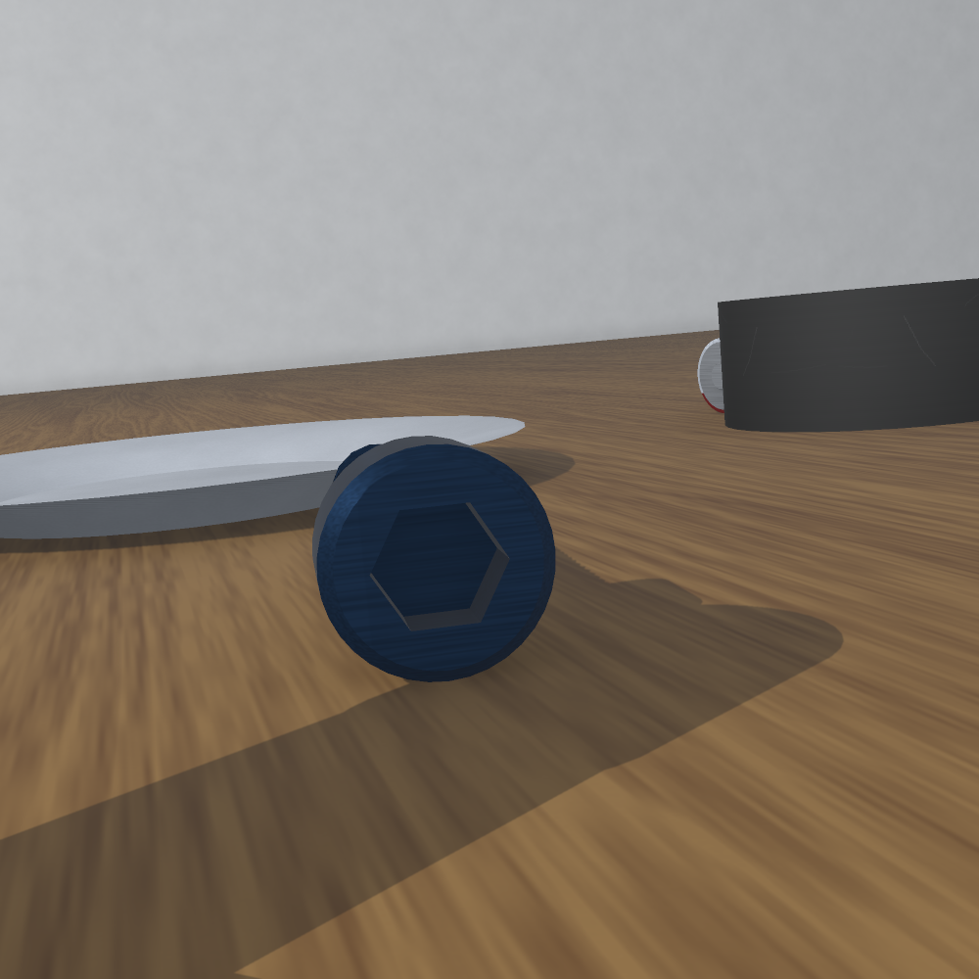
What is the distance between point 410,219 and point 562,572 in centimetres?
260.0

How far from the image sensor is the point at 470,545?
0.538 feet

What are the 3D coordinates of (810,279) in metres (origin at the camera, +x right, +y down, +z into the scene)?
(0.802, -0.525, 3.049)

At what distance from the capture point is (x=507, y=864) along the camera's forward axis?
103 millimetres

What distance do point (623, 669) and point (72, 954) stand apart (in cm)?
8.1

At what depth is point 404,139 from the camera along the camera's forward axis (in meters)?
2.718

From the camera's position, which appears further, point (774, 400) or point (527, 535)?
point (774, 400)

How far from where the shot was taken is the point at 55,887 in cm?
10.6

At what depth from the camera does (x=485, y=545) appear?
164mm

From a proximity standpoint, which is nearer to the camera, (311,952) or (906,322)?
(311,952)

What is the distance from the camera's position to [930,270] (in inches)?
123.95

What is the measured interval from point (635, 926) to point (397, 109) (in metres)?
2.768

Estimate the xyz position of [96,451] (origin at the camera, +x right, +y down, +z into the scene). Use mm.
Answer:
(-147, -14, 457)

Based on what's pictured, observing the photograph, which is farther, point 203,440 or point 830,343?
point 203,440

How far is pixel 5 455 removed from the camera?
44.6 centimetres

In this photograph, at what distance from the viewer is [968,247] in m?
3.175

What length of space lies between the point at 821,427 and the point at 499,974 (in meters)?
0.361
